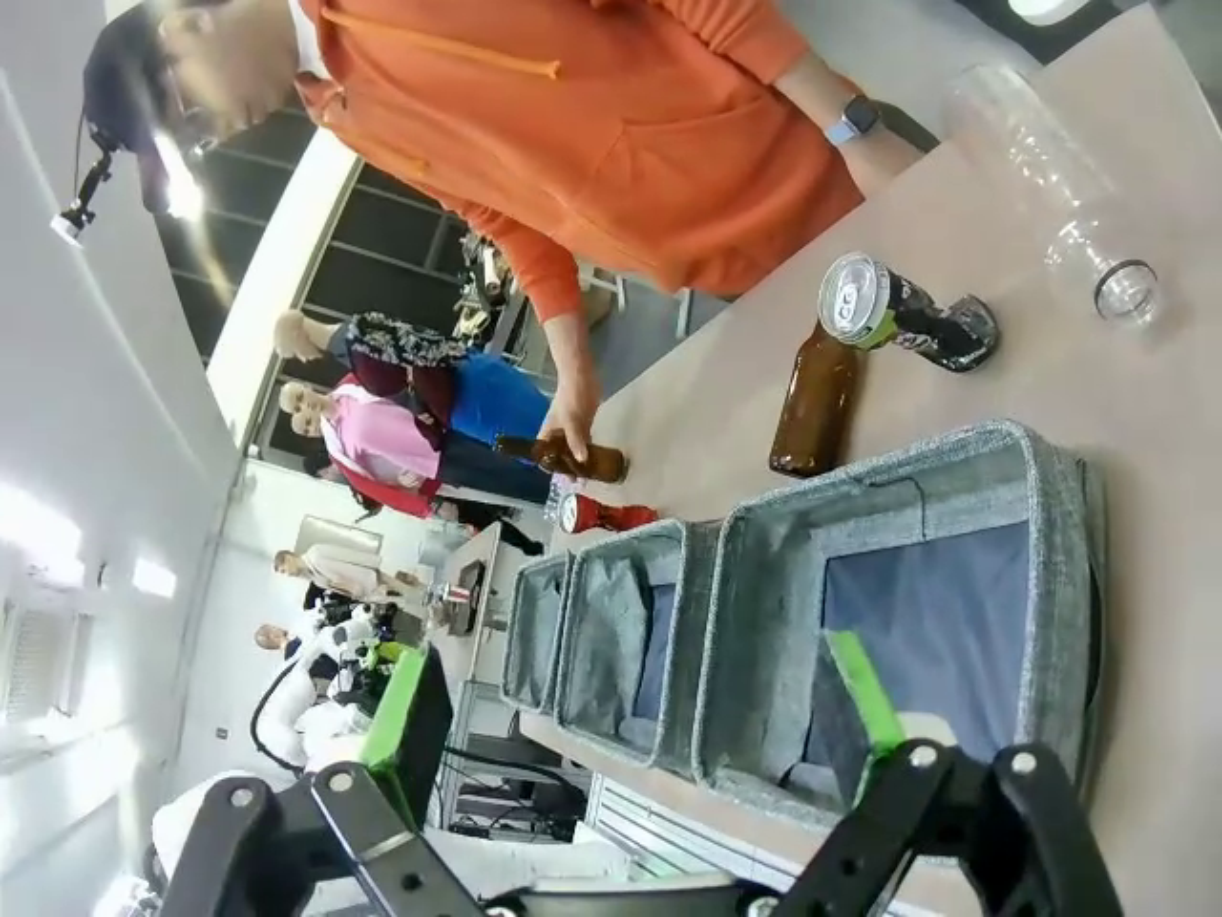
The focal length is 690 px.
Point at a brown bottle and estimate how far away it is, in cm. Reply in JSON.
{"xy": [808, 447], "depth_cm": 55.6}
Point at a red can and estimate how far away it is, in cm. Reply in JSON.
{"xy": [583, 514], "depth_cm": 81.9}
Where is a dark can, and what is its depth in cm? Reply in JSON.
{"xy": [871, 306], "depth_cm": 38.6}
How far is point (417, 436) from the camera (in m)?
2.79
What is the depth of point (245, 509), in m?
5.50
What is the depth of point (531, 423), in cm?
245.3
